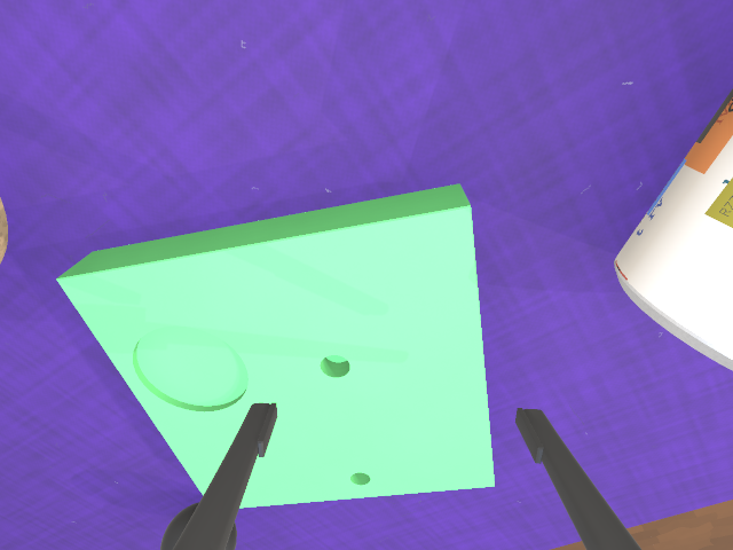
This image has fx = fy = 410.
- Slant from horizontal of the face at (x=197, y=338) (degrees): 0
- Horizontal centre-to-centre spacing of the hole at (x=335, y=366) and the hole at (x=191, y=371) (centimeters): 6
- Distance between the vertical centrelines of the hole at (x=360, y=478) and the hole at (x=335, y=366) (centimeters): 8
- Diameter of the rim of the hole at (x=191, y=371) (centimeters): 5
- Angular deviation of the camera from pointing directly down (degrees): 31
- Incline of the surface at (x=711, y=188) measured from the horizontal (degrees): 85
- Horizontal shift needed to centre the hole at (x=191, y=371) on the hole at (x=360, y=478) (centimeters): 10
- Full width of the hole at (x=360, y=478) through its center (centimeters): 1
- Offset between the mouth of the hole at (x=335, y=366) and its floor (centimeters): 1
